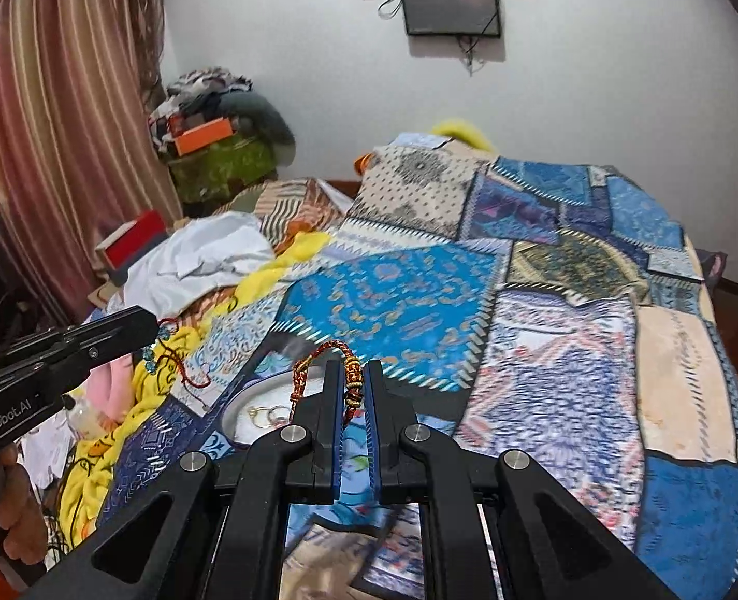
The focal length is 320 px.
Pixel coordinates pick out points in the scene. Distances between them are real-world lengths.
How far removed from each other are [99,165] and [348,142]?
1362mm

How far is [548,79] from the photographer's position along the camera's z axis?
93.5 cm

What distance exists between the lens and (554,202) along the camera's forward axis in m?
0.598

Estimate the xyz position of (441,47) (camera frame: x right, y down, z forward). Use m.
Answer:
(0.331, -1.059, 1.022)

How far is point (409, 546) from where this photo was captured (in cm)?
14.4

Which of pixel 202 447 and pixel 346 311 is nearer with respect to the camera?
pixel 202 447

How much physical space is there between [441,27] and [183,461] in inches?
56.76

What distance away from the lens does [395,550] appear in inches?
5.61

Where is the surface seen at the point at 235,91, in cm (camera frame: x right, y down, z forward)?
(-65.4, -105.0, 125.7)

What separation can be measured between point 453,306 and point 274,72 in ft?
5.470

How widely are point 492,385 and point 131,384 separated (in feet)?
2.046

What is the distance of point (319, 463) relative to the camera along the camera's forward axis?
0.071 metres

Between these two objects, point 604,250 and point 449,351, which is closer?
point 449,351

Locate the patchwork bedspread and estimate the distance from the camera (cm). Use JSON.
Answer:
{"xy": [409, 308], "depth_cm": 34.1}

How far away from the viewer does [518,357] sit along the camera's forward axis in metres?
0.277

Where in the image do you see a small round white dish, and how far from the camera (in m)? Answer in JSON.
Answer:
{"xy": [258, 411], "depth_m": 0.240}

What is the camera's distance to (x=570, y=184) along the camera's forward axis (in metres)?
0.632

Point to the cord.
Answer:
(179, 366)

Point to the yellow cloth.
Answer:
(149, 396)

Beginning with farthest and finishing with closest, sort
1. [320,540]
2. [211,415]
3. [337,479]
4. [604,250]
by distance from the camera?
[604,250] → [211,415] → [320,540] → [337,479]

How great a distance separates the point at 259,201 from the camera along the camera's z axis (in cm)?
106.3
